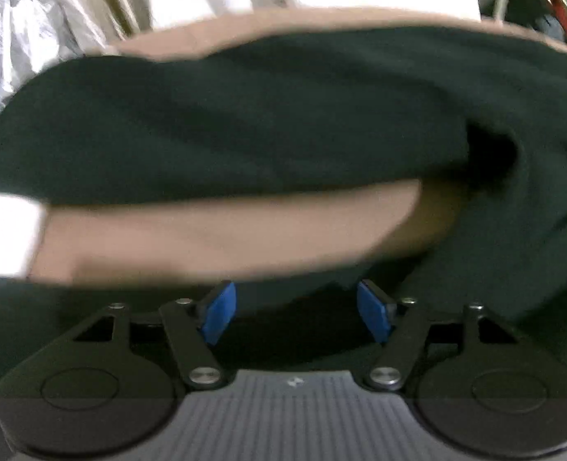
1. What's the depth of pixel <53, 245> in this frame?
Close to 29.4 centimeters.
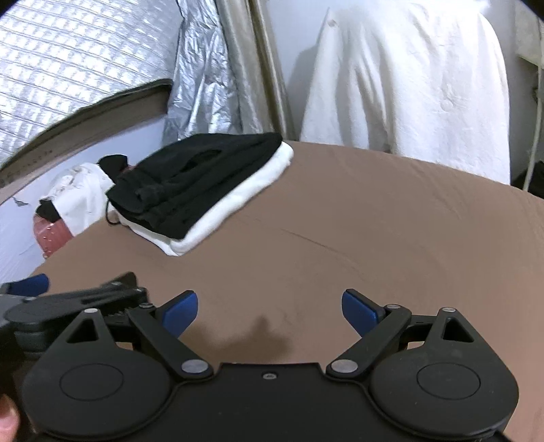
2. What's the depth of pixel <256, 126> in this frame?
Close to 124.6 centimeters.
